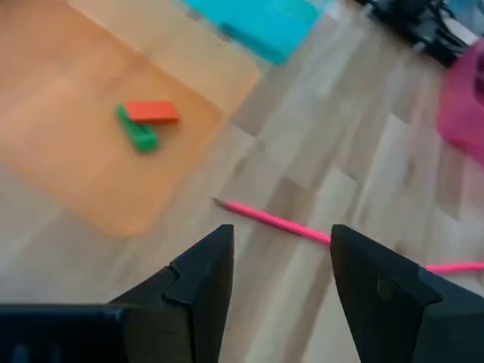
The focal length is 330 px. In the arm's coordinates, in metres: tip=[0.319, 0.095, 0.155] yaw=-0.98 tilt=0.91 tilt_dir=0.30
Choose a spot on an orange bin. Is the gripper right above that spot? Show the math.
Orange bin: at (53, 111)
Where the gripper would land: (194, 311)
Error right in the image ≈ -0.138 m
Error up in the image ≈ 0.154 m
Image right, in the arm's axes = (cos(yaw), sin(yaw)) = (cos(-0.98), sin(-0.98)) = (0.557, -0.830)
Image up, in the arm's axes = (-sin(yaw), cos(yaw)) = (0.830, 0.557)
Move = error right × image right + error up × image up = -0.138 × (0.557, -0.830) + 0.154 × (0.830, 0.557) = (0.051, 0.200) m
Goal = tip + move = (0.319, 0.095) + (0.051, 0.200) = (0.370, 0.295) m
Distance to move = √(0.051² + 0.200²) = 0.206 m
Lined up (within 0.02 m)? 0.206 ≥ 0.02, so no
